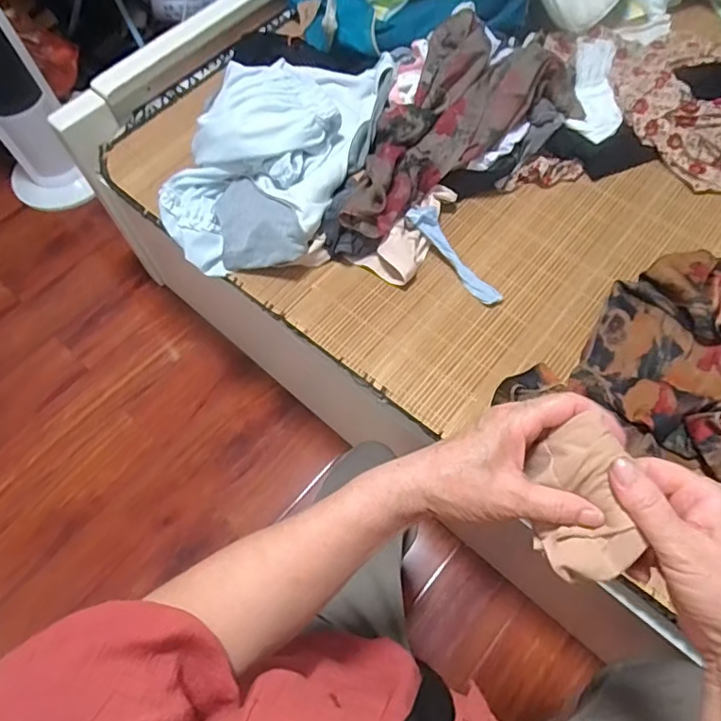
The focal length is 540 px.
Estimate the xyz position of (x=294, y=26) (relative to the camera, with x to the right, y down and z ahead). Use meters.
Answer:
(-0.130, -0.662, 1.062)

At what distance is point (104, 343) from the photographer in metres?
1.27

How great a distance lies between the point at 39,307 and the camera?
132.0 cm

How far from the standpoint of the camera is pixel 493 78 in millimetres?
853

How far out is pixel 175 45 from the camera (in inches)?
39.90

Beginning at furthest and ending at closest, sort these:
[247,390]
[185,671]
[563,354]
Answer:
[247,390], [563,354], [185,671]

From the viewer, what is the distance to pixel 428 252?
837 millimetres

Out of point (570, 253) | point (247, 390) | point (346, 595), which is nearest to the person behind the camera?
point (346, 595)

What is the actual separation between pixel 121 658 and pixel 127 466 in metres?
0.92

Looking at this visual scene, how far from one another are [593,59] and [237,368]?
92.6 centimetres

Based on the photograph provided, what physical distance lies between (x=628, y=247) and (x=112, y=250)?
1.19m

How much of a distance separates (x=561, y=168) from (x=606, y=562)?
0.74 meters

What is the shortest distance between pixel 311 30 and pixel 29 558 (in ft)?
3.77

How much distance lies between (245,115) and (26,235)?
967mm

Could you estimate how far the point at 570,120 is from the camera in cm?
88.1

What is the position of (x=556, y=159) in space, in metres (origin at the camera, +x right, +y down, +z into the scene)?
(0.320, -0.329, 0.873)

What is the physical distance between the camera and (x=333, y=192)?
81.4 cm

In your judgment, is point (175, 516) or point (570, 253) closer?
point (570, 253)

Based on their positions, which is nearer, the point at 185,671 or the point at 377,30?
the point at 185,671

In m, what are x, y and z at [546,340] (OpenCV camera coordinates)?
(0.267, -0.029, 0.767)

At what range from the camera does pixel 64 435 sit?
46.27 inches

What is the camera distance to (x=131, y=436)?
1.16m

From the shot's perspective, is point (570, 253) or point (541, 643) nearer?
point (570, 253)
